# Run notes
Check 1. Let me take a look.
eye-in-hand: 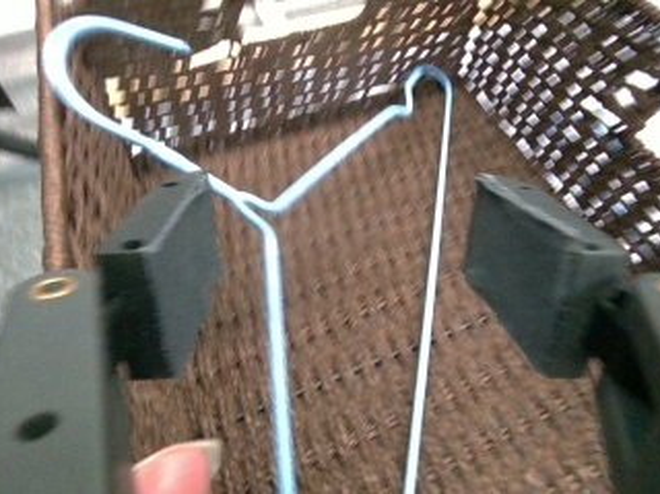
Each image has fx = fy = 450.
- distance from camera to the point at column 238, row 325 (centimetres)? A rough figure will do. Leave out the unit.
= 23
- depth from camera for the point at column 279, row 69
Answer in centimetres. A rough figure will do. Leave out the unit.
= 28
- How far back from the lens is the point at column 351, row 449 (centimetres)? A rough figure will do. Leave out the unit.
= 20
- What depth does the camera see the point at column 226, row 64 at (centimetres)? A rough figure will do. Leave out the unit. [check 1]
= 26
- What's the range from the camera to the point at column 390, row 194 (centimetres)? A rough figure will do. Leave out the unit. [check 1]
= 28
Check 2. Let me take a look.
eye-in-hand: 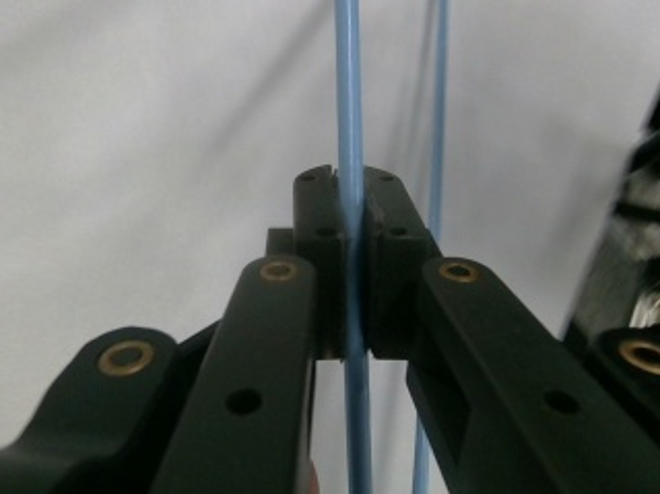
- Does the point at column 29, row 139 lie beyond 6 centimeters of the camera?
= yep
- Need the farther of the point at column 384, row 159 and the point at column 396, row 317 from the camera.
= point at column 384, row 159
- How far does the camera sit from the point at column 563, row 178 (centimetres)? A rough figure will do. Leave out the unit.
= 22
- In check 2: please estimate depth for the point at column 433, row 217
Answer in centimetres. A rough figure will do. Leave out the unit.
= 18
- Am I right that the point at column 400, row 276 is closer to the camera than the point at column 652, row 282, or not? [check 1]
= nope
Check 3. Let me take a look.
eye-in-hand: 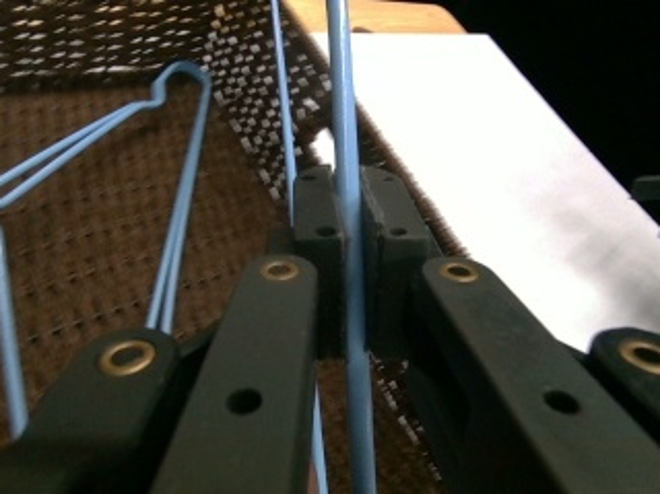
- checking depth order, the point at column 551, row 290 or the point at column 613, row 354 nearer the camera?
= point at column 613, row 354
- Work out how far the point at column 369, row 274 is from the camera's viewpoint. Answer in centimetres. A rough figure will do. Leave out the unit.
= 9
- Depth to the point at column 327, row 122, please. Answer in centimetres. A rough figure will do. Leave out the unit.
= 27
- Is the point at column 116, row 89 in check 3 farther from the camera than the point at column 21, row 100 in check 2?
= yep
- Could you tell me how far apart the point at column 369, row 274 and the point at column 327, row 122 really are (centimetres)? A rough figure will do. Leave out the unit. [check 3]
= 19
